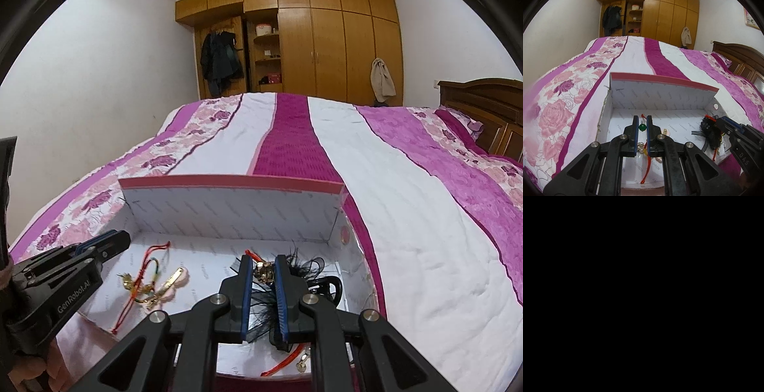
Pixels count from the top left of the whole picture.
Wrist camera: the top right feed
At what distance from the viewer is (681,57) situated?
83.1cm

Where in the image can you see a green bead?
(643, 127)

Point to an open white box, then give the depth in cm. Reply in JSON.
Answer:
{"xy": [658, 96], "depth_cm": 19.7}

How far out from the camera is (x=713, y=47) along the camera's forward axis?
4.308 feet

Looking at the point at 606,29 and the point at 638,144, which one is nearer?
the point at 638,144

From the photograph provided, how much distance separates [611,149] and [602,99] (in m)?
0.174

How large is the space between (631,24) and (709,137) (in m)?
3.019

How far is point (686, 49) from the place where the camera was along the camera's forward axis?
1.037m

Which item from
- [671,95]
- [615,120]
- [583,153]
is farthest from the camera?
[671,95]

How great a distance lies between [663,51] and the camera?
0.891 meters

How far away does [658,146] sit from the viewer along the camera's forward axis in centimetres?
6.9

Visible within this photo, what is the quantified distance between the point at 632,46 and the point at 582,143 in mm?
923

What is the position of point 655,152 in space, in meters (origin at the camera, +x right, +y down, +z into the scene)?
(0.011, 0.046, 0.065)

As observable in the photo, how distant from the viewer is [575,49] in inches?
57.77

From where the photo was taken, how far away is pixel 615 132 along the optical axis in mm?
155

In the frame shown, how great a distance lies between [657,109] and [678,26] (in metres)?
2.665

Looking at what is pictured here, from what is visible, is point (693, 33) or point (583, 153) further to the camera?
point (693, 33)

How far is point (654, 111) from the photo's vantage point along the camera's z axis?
0.214 meters

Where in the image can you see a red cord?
(649,163)

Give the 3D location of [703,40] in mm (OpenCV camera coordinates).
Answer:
(1589, -1427, 1653)
